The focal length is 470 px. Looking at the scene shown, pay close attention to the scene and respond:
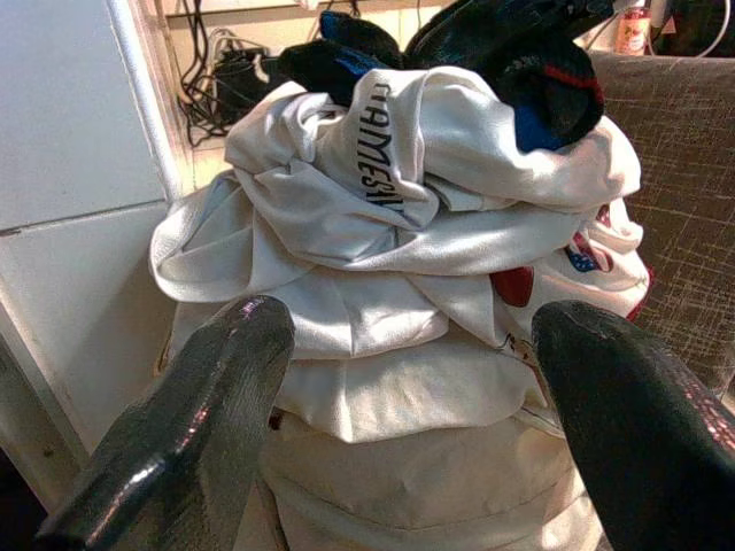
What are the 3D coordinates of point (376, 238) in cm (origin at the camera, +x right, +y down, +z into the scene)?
(0.0, -1.8, 21.1)

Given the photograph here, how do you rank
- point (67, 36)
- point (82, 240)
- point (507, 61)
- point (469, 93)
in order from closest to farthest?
point (469, 93) → point (507, 61) → point (67, 36) → point (82, 240)

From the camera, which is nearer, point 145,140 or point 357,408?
point 357,408

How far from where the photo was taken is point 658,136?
523 millimetres

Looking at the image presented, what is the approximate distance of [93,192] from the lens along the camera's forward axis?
0.30 meters

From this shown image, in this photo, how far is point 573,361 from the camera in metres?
0.09

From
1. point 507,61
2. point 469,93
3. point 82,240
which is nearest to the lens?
point 469,93

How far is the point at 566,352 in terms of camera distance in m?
0.09

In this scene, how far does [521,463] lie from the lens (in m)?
0.28

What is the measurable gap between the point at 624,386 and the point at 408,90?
0.14m

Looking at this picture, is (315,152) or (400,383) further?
(400,383)

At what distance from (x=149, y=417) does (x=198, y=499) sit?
1.3cm

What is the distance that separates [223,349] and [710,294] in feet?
1.68

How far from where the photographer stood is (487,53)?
22.1cm

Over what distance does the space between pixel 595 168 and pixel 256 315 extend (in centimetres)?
20.7

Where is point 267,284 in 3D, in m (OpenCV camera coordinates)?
(-0.052, 0.003, 0.221)

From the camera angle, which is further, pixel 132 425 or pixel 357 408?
pixel 357 408

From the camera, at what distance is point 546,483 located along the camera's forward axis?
29.5 cm

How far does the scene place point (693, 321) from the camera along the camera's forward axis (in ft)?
1.51

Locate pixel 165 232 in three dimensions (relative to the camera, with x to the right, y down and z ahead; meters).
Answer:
(-0.113, -0.024, 0.247)

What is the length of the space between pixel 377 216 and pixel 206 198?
4.29 inches

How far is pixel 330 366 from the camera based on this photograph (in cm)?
24.2

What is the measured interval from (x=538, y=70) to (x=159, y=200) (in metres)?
0.25
